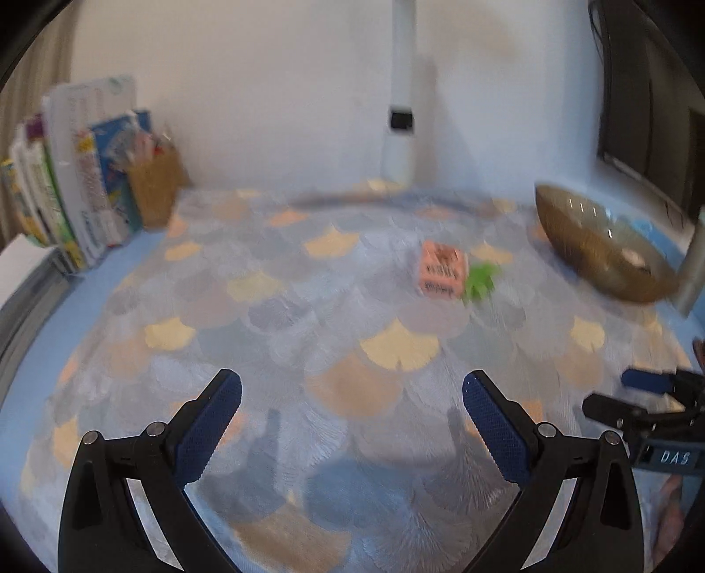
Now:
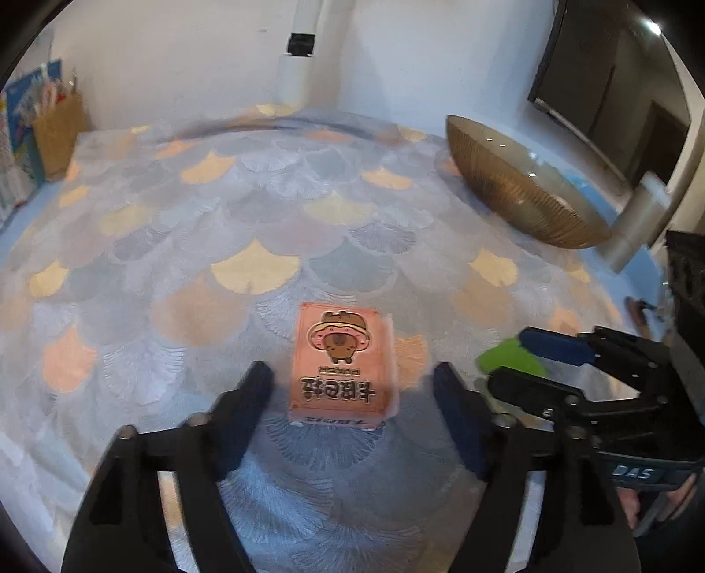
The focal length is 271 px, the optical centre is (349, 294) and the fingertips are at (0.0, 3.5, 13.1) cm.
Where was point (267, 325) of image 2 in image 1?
[420, 399]
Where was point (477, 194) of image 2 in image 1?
[565, 260]
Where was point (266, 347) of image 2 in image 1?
[422, 418]
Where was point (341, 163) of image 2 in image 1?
[454, 242]
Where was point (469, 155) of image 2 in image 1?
[557, 226]
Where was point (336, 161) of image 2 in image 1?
[450, 241]
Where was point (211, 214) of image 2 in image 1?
[349, 292]
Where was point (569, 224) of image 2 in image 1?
[643, 280]
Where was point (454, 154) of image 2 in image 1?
[543, 224]
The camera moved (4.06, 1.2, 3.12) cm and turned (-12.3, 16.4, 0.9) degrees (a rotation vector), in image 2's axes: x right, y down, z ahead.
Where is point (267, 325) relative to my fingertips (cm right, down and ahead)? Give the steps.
Match in image 1: (420, 399)
Lens distortion: too large to triangulate
Depth by eye ≈ 13.7 cm
Right of the camera ≈ -4.3 cm
Down from the camera ≈ 1.6 cm
From the fingertips = (right, down, depth) - fingertips = (-4.3, 1.6, 13.7) - (0.0, 3.5, 13.1) = (-4.3, -1.9, 0.6) cm
Would the fingertips close on that exact spot? maybe
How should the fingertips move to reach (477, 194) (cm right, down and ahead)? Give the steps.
Match in image 1: (565, 260)
Lens distortion: too large to triangulate
Depth by eye ≈ 27.4 cm
Right of the camera ≈ 14.9 cm
Down from the camera ≈ -11.6 cm
From the fingertips = (right, down, depth) - fingertips = (14.9, -11.6, 27.4) - (0.0, 3.5, 13.1) = (14.9, -15.1, 14.3) cm
Would the fingertips close on that exact spot? no
